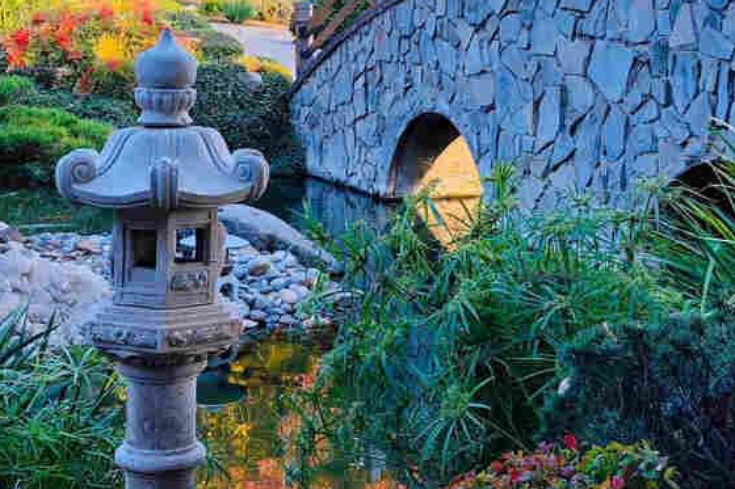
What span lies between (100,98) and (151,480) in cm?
1332

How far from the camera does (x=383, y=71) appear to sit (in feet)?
48.1

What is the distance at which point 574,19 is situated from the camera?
10.5 meters

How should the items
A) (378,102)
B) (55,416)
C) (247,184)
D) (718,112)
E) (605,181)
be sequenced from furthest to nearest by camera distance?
(378,102) → (605,181) → (718,112) → (55,416) → (247,184)

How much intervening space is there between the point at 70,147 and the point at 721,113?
16.0ft

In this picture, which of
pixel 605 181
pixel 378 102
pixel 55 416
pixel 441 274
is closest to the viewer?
pixel 55 416

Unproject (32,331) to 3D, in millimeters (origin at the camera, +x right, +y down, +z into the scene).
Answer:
(-1784, 452, 7403)

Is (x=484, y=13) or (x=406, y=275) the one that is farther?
(x=484, y=13)

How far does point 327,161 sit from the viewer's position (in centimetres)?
1668

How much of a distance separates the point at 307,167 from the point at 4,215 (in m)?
4.28

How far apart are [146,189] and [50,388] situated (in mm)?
1781

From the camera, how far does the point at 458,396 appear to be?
4.90 metres

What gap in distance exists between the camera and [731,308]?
12.2 feet

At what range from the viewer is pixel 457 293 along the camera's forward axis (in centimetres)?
520

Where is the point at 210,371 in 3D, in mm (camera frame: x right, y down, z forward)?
(-1014, 819, 8974)

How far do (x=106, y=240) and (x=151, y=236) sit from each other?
9210mm

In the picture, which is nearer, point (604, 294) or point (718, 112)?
point (604, 294)

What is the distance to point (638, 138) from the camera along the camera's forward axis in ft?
32.1

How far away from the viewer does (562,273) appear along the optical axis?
5165 millimetres

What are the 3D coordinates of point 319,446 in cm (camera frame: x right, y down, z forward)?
(-22, 96, 658)

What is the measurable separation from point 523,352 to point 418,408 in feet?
1.53

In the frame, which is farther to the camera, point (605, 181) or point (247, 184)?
point (605, 181)

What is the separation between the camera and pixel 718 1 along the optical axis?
8447mm
